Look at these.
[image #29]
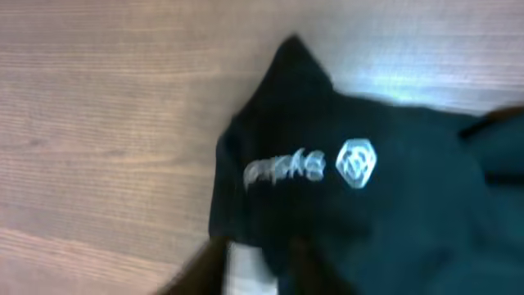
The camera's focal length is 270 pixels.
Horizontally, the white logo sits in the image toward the right.
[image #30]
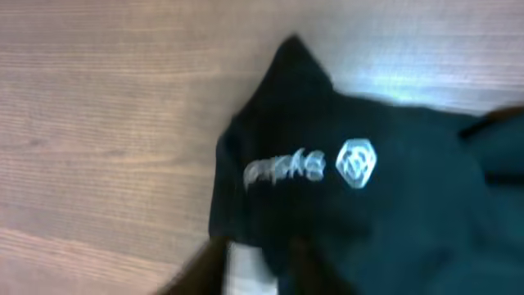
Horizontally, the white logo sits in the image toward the right.
